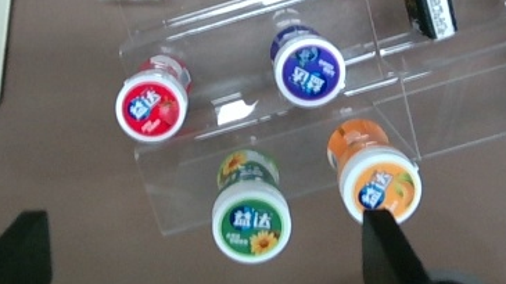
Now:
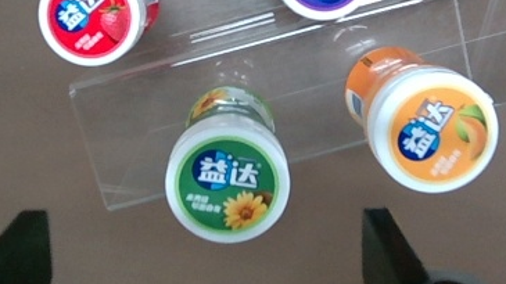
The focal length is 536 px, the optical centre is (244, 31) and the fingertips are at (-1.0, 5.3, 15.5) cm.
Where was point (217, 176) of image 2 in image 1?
[245, 222]
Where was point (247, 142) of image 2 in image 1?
[263, 200]
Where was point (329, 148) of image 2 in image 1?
[318, 187]
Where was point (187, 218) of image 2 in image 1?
[227, 248]
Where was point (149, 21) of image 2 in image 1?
[186, 99]
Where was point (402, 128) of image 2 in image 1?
[361, 188]
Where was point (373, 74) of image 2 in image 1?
[345, 143]
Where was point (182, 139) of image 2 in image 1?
[220, 198]
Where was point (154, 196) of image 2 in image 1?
[197, 223]
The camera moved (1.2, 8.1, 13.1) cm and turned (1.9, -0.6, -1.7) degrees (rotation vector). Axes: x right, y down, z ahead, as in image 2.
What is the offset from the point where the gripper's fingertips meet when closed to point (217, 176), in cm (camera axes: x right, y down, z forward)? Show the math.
Match in image 1: (245, 222)
Lens distortion: small
Corrected for the turn = (245, 222) rotated by (-1.9, 0.6, 1.7) degrees = (245, 242)
Disparity in y = 242 - 176 = 66 px
Pixels from centre = 242 - 31 = 211 px
Depth = (focal length * move down - pixels from centre * move ahead) / disparity = (536 * 8.1 - 211 * 13.1) / 66 = (4341.6 - 2764.1) / 66 = 1577.5 / 66 = 23.9 cm
Right of the camera = (x - centre x) * depth / focal length = (217 - 244) * 23.9 / 536 = -1.2 cm
Down from the camera = (y - centre y) * depth / focal length = (176 - 31) * 23.9 / 536 = 6.5 cm
Offset = (right, down, depth) - fingertips = (-1.2, 6.5, 23.9) - (-1.0, 5.3, 15.5) = (-0.2, 1.2, 8.4) cm
If I closed now, would that point be between the fingertips? no
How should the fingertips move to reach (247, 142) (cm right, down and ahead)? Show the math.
Match in image 1: (263, 200)
Lens distortion: small
Corrected for the turn = (263, 200) rotated by (-1.9, 0.6, 1.7) degrees = (264, 220)
Disparity in y = 220 - 142 = 78 px
Pixels from centre = 220 - 31 = 189 px
Depth = (focal length * move down - pixels from centre * move ahead) / disparity = (536 * 8.1 - 189 * 13.1) / 78 = (4341.6 - 2475.9) / 78 = 1865.7 / 78 = 23.9 cm
Right of the camera = (x - centre x) * depth / focal length = (247 - 244) * 23.9 / 536 = 0.1 cm
Down from the camera = (y - centre y) * depth / focal length = (142 - 31) * 23.9 / 536 = 4.9 cm
Offset = (right, down, depth) - fingertips = (0.1, 4.9, 23.9) - (-1.0, 5.3, 15.5) = (1.1, -0.4, 8.4) cm
If I closed now, would that point be between the fingertips? no
